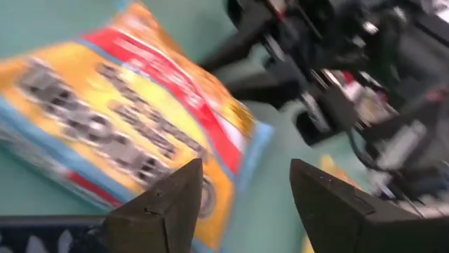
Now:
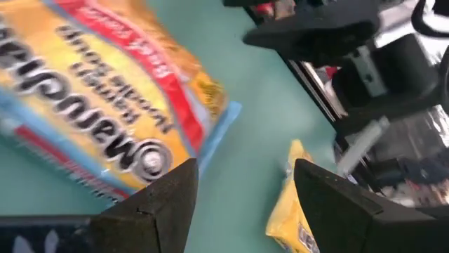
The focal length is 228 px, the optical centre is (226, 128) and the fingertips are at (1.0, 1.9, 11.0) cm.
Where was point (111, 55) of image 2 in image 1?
[147, 90]
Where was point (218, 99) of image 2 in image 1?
[250, 122]
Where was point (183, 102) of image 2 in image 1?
[218, 130]
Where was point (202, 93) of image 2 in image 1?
[235, 117]
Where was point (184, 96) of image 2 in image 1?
[218, 123]
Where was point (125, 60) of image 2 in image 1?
[161, 93]
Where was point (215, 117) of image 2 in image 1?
[249, 141]
